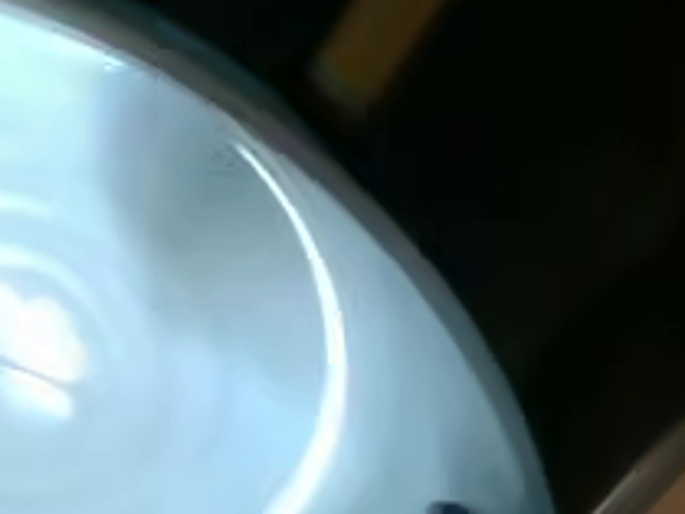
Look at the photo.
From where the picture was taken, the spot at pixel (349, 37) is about 4.5 inches away.
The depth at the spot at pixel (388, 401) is 5.3 inches.
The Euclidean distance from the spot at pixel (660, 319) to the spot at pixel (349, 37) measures 1.9 inches.
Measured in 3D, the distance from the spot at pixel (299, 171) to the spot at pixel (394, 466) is 1.7 inches.
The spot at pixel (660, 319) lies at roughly 5.1 inches from the camera.
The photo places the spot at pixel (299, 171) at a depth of 4.7 inches.
